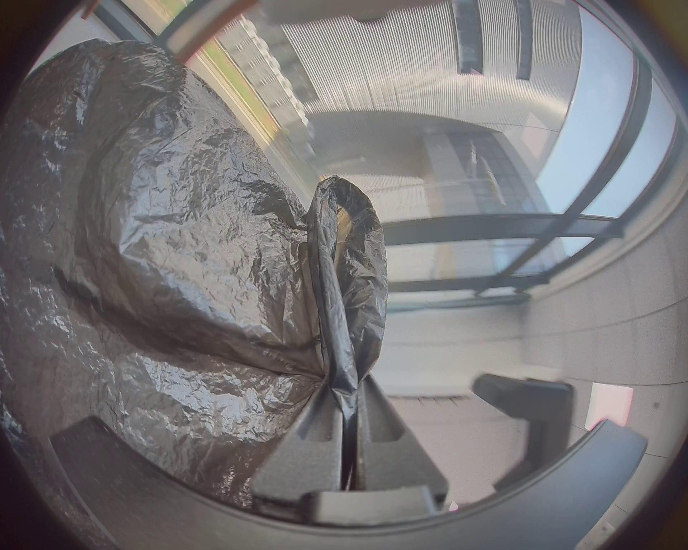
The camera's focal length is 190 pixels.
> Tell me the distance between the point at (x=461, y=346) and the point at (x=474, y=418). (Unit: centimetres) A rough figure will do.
131 centimetres
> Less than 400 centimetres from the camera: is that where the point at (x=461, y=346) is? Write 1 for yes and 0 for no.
1
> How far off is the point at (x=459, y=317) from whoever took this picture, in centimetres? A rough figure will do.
294 centimetres
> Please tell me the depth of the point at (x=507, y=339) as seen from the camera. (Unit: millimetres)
2492 millimetres
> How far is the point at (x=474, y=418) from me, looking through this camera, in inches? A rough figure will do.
88 inches
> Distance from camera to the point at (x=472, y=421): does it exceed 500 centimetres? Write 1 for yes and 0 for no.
0
